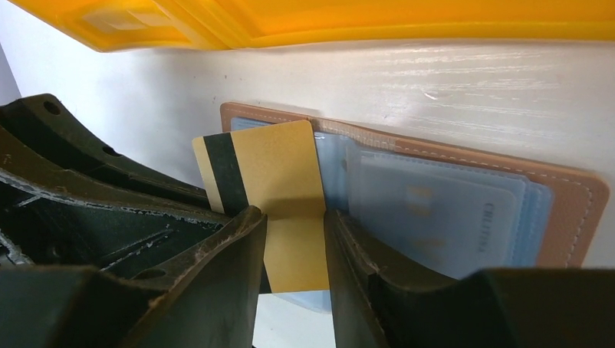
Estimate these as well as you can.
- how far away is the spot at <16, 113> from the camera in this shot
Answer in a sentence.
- The spot at <16, 113> is at a depth of 13.8 centimeters.
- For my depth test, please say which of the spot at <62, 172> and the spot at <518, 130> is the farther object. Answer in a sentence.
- Checking the spot at <62, 172> against the spot at <518, 130>, the farther from the camera turns out to be the spot at <62, 172>.
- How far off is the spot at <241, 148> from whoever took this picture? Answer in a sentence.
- Looking through the camera, the spot at <241, 148> is about 14.3 centimeters away.
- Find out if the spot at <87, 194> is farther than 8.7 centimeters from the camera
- yes
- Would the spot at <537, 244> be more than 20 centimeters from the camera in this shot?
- no
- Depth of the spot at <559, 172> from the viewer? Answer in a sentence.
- The distance from the camera to the spot at <559, 172> comes out to 9.5 centimeters.
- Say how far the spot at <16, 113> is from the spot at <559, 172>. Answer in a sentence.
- The Euclidean distance from the spot at <16, 113> to the spot at <559, 172> measures 20.4 centimeters.
